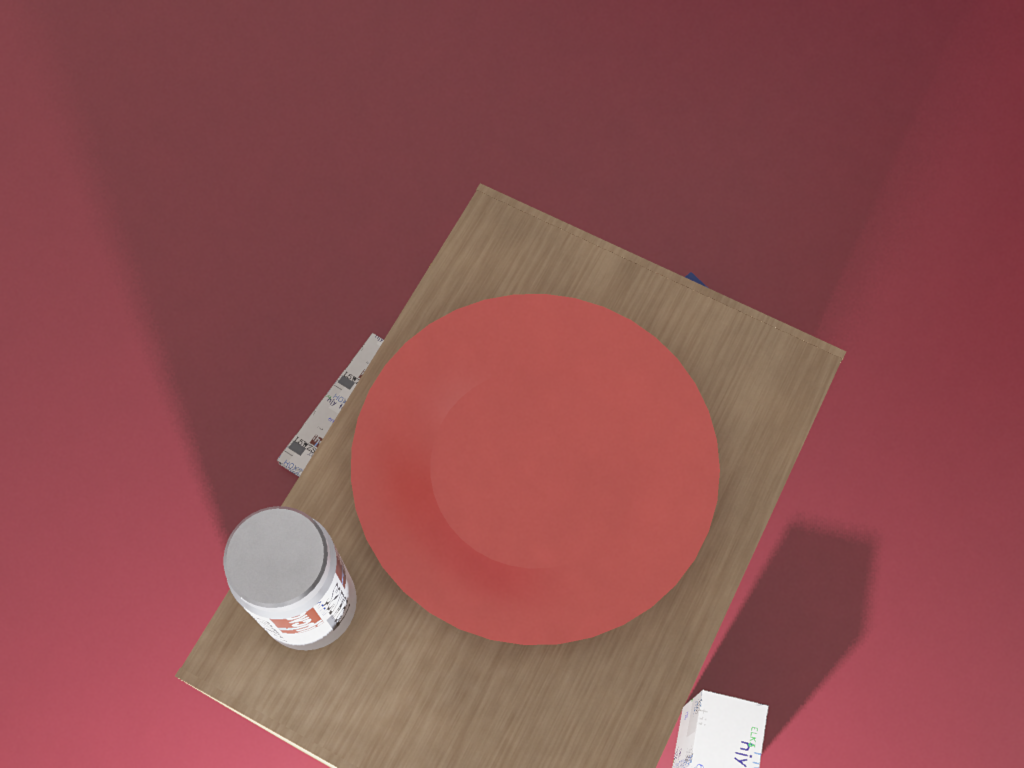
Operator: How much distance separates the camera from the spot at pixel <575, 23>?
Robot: 1.587 metres
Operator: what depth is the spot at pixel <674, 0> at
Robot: 1.603 metres
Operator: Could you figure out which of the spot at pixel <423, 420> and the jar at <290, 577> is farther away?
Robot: the spot at pixel <423, 420>
